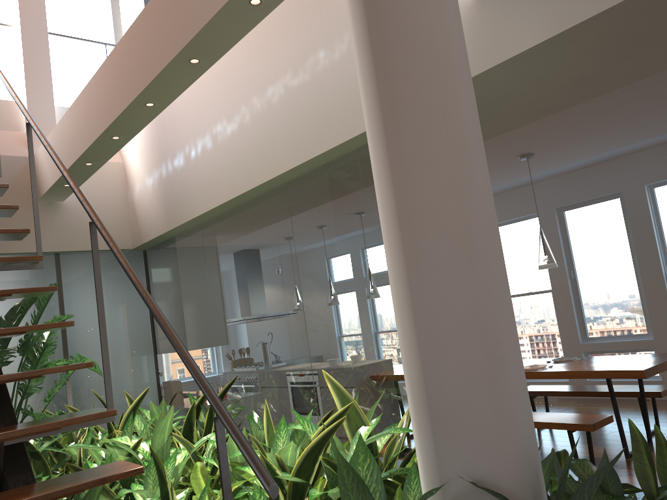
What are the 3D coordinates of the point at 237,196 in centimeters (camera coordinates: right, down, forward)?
(-64, -36, 383)

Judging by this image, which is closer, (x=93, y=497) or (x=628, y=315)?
(x=93, y=497)

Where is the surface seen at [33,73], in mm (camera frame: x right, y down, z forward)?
(-2640, -1551, 5083)

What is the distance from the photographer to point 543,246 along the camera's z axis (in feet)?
15.9

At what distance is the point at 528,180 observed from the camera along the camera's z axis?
23.2ft

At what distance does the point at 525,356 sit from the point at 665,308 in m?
1.92

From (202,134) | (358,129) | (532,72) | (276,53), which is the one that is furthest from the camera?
(202,134)

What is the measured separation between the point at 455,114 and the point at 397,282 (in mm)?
482

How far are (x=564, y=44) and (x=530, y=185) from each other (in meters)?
5.51

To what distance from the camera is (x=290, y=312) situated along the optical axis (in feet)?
12.0

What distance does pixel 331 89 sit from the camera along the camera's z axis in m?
3.04

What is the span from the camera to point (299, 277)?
357 cm

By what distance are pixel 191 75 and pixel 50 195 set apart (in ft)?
8.04

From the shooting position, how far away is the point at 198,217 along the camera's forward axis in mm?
4311

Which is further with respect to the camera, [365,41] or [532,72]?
[532,72]

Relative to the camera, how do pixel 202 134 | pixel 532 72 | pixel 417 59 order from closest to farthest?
1. pixel 417 59
2. pixel 532 72
3. pixel 202 134

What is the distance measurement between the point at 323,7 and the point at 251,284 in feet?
6.14

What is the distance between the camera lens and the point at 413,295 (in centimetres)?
154

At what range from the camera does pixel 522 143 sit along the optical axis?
180 inches

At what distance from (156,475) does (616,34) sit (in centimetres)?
259

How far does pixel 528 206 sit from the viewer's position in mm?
7450

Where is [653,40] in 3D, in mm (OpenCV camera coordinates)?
(1247, -816, 2250)
